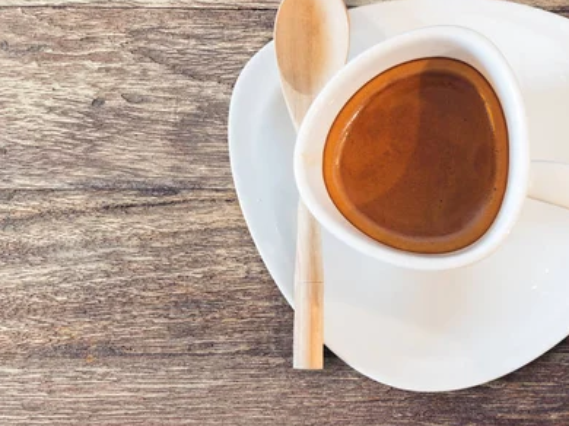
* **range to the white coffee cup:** 14.2 in
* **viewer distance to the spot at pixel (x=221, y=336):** 17.0 in
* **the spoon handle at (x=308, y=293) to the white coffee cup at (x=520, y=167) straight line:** 3.3 in
